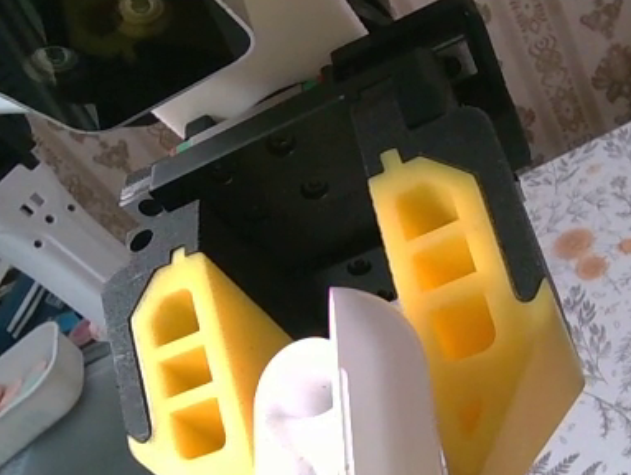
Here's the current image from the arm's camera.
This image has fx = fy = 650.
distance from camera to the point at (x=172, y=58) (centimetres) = 12.0
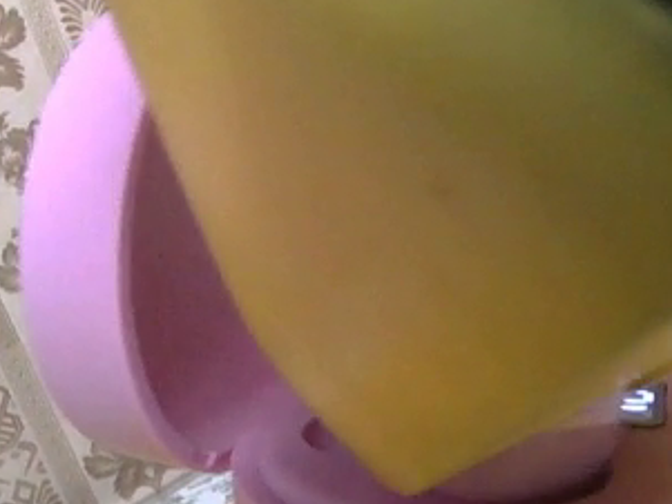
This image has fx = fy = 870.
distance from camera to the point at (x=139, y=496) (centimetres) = 61.3
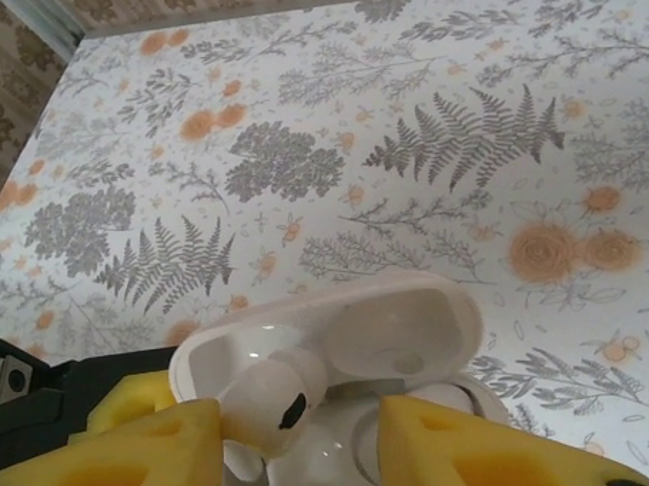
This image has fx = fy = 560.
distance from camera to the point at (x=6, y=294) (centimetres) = 58.4
